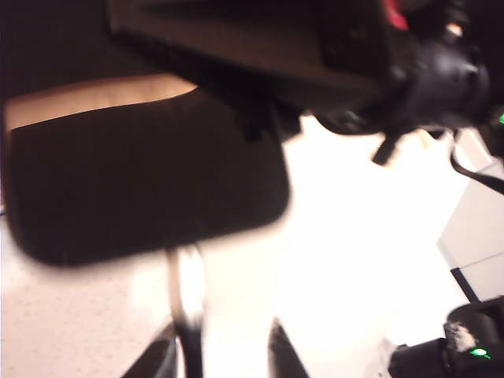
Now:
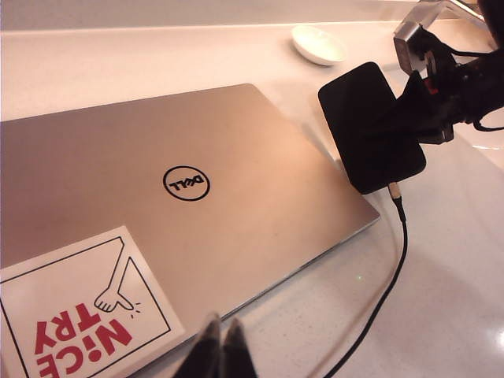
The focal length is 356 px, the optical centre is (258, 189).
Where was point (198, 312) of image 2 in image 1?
out of view
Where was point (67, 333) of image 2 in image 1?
out of view
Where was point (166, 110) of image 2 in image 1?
out of view
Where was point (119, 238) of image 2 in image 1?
out of view
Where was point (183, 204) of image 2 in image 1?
out of view
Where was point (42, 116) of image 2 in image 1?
out of view
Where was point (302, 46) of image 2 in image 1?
out of view
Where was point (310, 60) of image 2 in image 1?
out of view
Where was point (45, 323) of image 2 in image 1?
out of view
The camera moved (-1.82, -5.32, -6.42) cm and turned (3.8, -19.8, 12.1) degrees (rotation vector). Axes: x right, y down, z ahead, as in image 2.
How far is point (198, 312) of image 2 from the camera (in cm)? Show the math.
Same point in image 1: out of view, so can't triangulate
Depth ~ 24.1 cm
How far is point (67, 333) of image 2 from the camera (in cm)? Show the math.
Same point in image 1: out of view, so can't triangulate
Depth ~ 20.8 cm
